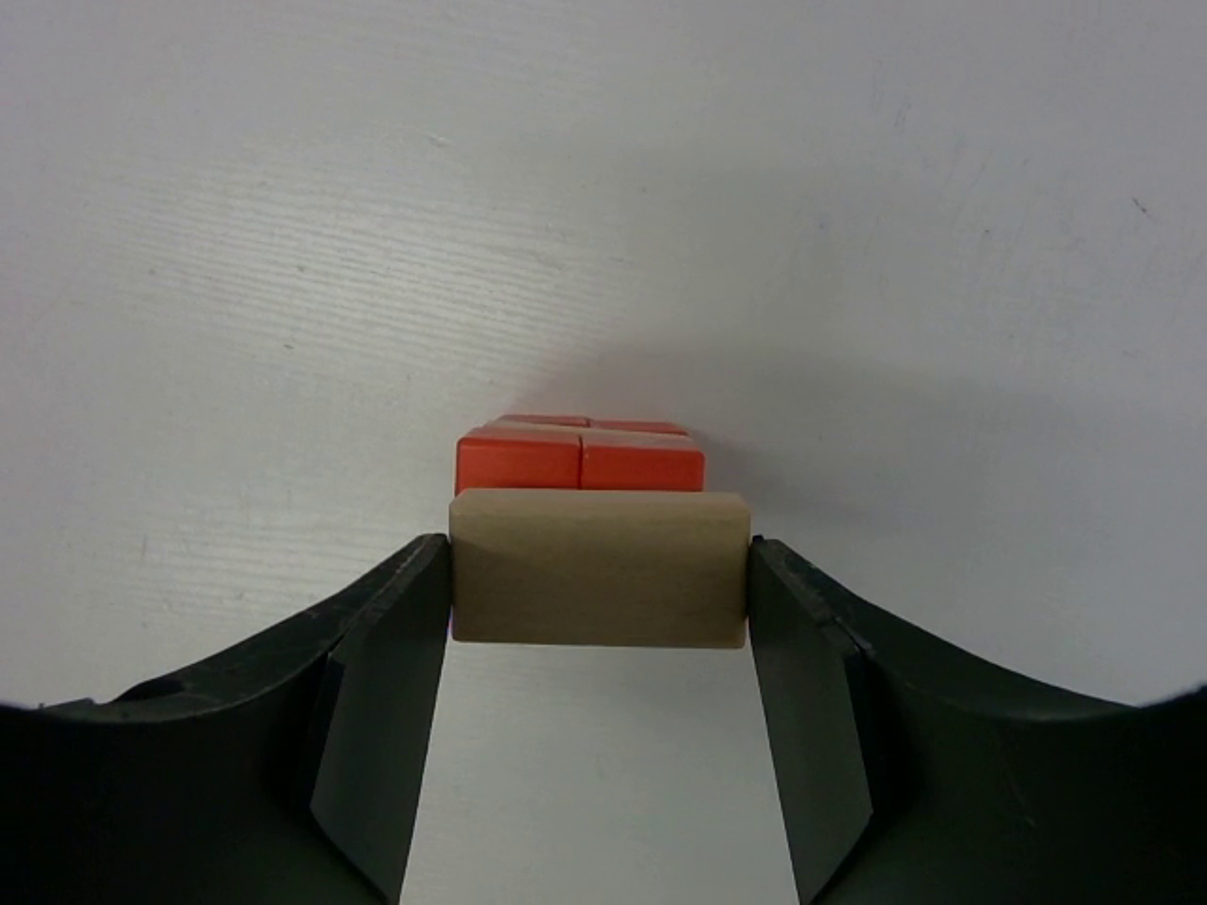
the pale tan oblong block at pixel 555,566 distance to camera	14.3cm
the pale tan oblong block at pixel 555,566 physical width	3.0cm
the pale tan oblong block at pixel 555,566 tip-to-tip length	5.6cm
